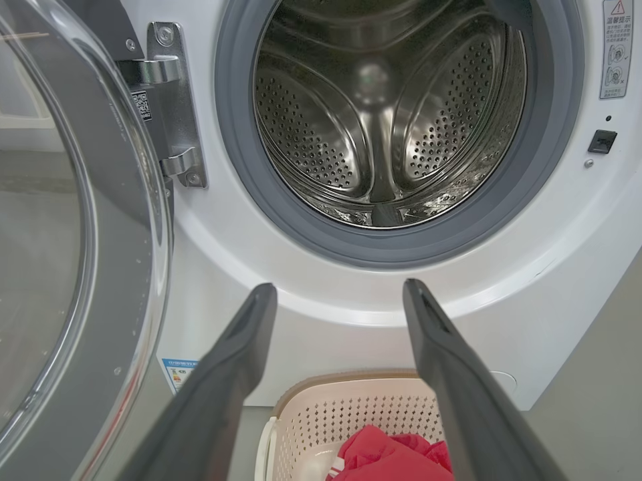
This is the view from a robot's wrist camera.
Does the camera see the red clothes located at 390,457 at a greater distance than the cream basket located at 350,407? Answer in JSON. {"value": false}
Distance from the white washing machine located at 590,254 to the spot at pixel 402,345? I need it in cm. Answer in JSON. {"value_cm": 23.3}
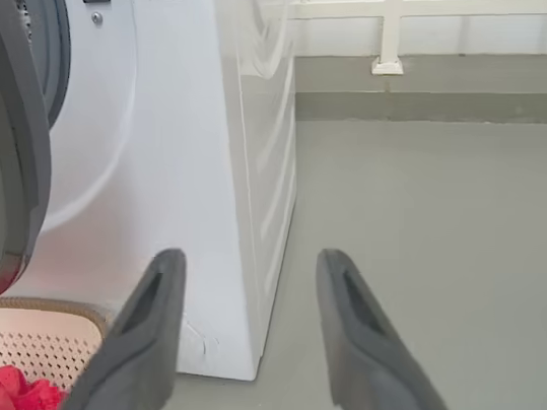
Does the camera see the spot at pixel 280,373 at a greater distance than the white railing located at 498,6? Answer in JSON. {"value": false}
Distance from the spot at pixel 432,127 to the white railing located at 498,6? I need it in cm. Answer in JSON. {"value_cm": 27.5}
